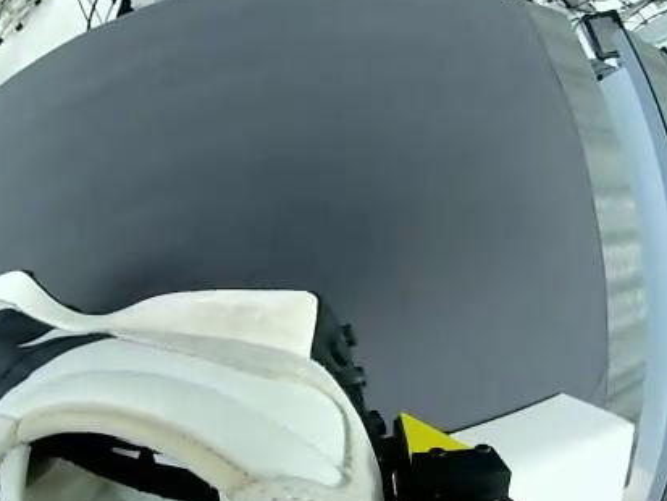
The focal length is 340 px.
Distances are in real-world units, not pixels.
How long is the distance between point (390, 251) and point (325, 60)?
0.25 metres

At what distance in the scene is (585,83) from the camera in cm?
42.7

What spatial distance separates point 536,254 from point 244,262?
14.00 inches

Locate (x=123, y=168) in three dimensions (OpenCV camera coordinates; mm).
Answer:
(-256, -104, 351)

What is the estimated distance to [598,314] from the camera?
0.38 metres

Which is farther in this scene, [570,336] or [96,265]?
[570,336]

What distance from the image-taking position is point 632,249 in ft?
1.32

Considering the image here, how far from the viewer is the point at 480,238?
378mm

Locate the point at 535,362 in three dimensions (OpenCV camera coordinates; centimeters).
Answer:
(26.1, 14.2, 36.9)

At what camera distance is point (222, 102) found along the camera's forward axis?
36.8 centimetres

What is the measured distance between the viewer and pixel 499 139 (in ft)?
1.30

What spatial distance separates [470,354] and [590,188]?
319 millimetres

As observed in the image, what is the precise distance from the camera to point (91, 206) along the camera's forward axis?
13.55 inches

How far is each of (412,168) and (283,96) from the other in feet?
0.58

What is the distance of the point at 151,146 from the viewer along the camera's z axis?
1.169 feet

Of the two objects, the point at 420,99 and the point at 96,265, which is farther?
the point at 420,99

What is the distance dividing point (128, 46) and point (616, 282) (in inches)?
32.11

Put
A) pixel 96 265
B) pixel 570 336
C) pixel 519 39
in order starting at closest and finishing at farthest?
pixel 96 265, pixel 570 336, pixel 519 39

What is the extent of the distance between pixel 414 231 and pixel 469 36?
1.074 feet

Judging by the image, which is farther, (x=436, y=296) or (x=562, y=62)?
(x=562, y=62)

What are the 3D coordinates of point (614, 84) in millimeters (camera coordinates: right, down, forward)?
(696, -460, 576)

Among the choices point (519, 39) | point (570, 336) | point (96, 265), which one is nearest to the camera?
point (96, 265)

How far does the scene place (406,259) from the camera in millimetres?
369
